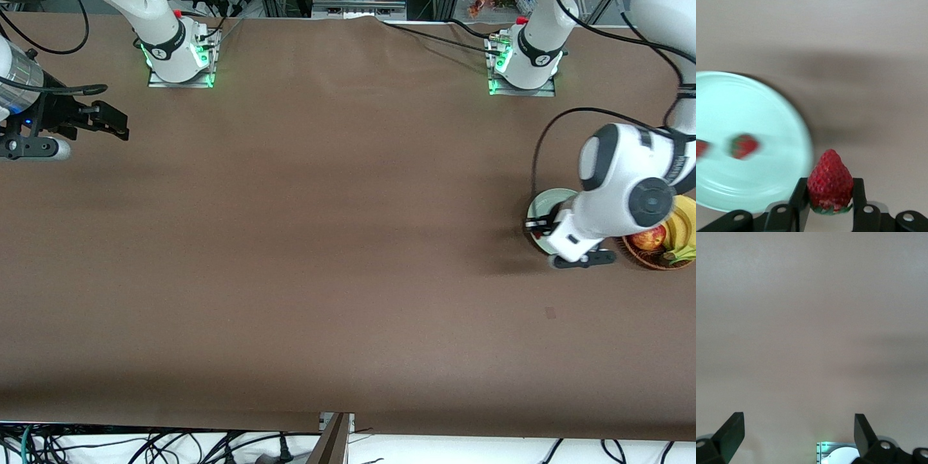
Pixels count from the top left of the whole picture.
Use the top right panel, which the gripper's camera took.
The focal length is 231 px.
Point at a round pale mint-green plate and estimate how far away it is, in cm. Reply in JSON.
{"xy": [771, 114], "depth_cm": 28.8}
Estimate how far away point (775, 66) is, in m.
0.273
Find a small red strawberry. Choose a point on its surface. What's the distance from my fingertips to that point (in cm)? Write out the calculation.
Where the fingertips would meet: pixel (830, 191), depth ≈ 16.4 cm
Small red strawberry: pixel (829, 181), depth ≈ 14.3 cm
Ahead = object depth - fingertip depth = 14.3 - 16.4 = -2.1 cm
Right of the fingertips ≈ 0.1 cm
Down from the fingertips ≈ -1.5 cm
Distance = sqrt(ahead^2 + right^2 + down^2) = sqrt((-2.1)^2 + 0.1^2 + (-1.5)^2) = 2.6 cm
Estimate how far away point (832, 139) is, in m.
0.305
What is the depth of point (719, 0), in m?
0.249
